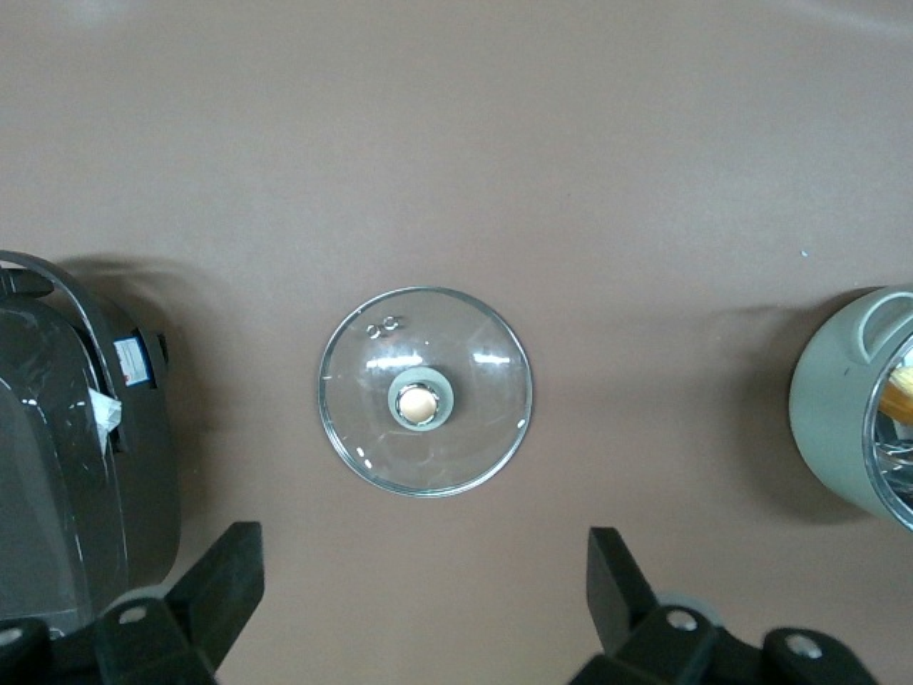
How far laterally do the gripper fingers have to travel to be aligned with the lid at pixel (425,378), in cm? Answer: 2.8 centimeters left, approximately.
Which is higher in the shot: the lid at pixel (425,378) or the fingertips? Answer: The lid at pixel (425,378) is higher in the shot.
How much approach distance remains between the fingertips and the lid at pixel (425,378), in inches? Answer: Approx. 16.8 inches.
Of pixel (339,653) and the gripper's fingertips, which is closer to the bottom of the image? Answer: Pixel (339,653) is nearer the bottom of the image than the gripper's fingertips.
